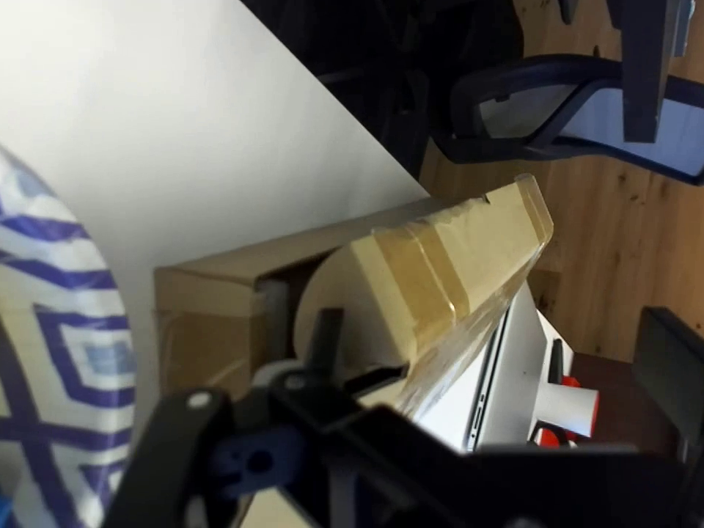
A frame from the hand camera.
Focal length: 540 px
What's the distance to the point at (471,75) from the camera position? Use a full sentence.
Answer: From where the picture was taken, the point at (471,75) is about 51.0 in away.
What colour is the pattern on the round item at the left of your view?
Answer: The pattern is mostly purple-blue on white.
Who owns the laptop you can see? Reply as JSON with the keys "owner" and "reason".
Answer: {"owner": null, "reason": "The photo doesn't show who it belongs to, so I can't tell."}
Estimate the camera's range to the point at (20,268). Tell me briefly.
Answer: The depth at the point at (20,268) is 5.1 in.
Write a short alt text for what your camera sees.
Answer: An open cardboard box sits on a white table beside a round patterned item, with a wooden floor beyond.
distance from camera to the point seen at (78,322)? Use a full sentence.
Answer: In this image, the depth of the point seen at (78,322) is roughly 5.4 in.
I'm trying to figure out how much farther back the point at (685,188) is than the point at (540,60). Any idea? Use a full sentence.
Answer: The distance from the camera to the point at (685,188) minus the distance to the point at (540,60) comes out to 23.4 in.
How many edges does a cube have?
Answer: A cube has 12 edges.
